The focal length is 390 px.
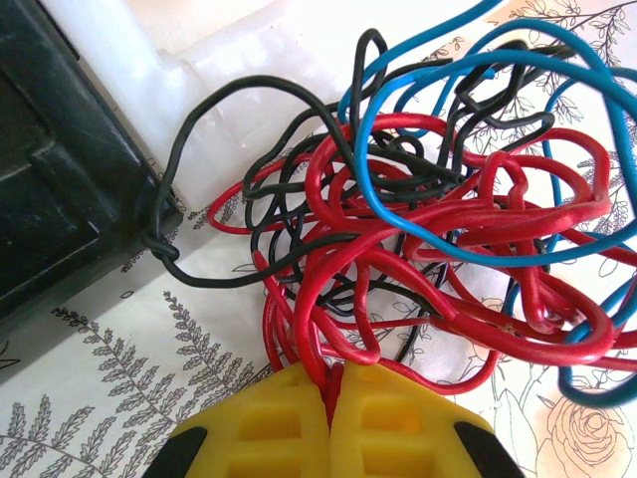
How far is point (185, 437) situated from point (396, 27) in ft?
0.479

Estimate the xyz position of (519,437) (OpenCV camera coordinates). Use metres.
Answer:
(0.055, 0.056, 0.108)

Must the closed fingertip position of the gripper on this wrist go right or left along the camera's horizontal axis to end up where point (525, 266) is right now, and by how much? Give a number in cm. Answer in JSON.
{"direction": "right", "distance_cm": 4.0}

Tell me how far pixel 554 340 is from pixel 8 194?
114mm

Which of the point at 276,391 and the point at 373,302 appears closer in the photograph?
the point at 276,391

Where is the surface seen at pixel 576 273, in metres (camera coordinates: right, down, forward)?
(0.083, 0.011, 0.124)

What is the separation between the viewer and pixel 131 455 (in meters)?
0.094

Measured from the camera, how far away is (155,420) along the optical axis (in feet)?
0.318

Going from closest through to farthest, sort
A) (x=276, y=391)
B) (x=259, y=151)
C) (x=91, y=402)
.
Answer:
(x=276, y=391), (x=91, y=402), (x=259, y=151)

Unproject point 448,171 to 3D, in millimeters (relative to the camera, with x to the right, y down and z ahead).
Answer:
(28, -15, 87)

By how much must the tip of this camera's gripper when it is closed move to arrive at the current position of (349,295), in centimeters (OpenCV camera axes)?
(0.6, -1.9, 1.2)

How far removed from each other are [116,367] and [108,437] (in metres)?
0.016

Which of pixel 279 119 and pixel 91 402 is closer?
pixel 91 402

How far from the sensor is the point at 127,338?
102mm

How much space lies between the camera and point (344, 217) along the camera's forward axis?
0.080 metres

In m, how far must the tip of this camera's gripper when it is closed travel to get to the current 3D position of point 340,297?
0.023

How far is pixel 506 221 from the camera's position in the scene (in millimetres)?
74

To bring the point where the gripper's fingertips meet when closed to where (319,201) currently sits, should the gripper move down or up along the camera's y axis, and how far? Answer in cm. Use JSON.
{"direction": "up", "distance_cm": 4.2}

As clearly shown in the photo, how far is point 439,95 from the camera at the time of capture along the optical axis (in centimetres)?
13.8

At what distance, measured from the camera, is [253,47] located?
0.426 ft

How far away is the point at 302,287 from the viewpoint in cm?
7.8

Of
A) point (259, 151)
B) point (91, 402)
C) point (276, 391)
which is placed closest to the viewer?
point (276, 391)

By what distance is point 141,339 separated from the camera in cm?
10.2

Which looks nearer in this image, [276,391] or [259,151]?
[276,391]

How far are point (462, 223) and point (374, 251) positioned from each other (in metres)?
0.018

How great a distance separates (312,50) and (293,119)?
1.11 inches

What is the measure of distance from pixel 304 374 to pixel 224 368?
3.0cm
